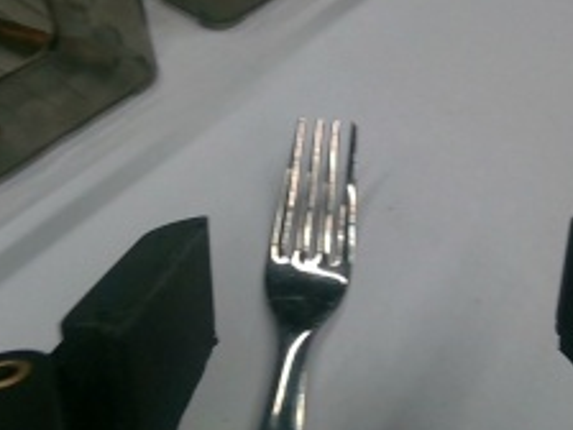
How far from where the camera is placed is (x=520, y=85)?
0.210 m

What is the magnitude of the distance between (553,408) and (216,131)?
13.6cm

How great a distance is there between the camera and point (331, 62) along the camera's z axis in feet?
0.718

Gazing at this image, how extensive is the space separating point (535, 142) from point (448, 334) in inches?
3.38

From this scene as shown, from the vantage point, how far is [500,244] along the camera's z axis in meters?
0.166

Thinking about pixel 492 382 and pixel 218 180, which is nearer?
pixel 492 382

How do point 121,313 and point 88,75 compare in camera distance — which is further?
point 88,75

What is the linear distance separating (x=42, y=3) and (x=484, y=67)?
0.158 meters

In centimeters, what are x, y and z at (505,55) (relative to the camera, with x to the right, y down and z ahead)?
(9.0, -6.6, 22.2)

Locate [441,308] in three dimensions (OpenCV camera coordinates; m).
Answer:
(0.044, 0.026, 0.154)

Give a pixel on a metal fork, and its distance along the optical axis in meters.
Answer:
(305, 257), 0.164 meters

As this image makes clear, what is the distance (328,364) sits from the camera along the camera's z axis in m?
0.145

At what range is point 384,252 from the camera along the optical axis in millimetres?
166

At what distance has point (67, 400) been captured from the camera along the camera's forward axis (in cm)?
6.9

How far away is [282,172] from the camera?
0.607 ft

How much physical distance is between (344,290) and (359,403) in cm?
3.2

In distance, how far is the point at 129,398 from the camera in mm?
69

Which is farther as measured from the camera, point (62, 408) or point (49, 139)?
point (49, 139)
